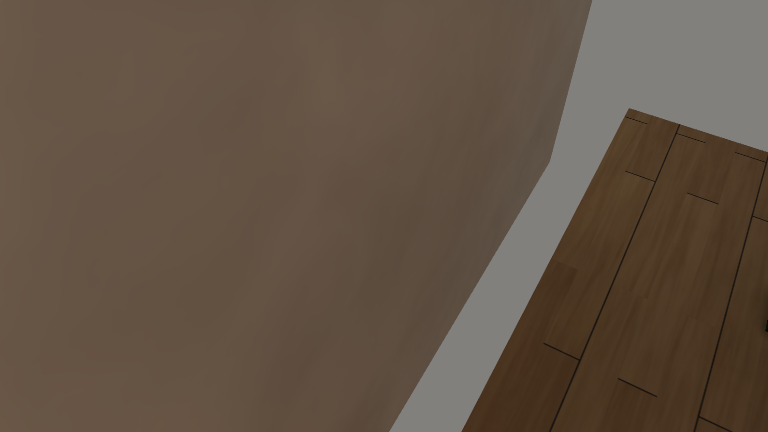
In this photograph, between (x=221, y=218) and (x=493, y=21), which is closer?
(x=221, y=218)

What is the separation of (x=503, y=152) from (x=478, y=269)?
496mm

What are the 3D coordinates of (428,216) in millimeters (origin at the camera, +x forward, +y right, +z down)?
(1295, 94, 1)

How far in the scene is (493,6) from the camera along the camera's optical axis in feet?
3.743

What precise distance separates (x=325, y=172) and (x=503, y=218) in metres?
1.365

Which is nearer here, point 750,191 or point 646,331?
point 646,331

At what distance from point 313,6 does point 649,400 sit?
1.670 meters

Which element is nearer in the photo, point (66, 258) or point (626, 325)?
point (66, 258)

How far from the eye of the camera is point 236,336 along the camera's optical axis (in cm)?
76.5

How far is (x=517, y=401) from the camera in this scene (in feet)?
6.047

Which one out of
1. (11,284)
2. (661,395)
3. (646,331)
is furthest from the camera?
(646,331)

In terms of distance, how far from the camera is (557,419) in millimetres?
1805

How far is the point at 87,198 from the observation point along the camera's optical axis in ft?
1.552

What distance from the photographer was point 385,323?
4.334 ft

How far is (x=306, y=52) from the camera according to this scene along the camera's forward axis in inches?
25.94

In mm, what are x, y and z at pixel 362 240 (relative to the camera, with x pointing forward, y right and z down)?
(1015, -35, 40)

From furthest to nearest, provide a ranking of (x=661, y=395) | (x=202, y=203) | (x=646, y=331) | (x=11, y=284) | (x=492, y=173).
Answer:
(x=646, y=331) > (x=661, y=395) > (x=492, y=173) > (x=202, y=203) > (x=11, y=284)

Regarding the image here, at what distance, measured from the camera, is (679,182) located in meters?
2.429

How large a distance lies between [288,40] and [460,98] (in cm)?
60.9

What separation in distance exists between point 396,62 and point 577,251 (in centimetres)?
154.5

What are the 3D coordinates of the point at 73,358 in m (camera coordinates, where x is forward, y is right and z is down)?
(0.527, -0.266, 0.122)

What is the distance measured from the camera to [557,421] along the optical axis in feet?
5.910

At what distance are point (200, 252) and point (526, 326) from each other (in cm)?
156.2
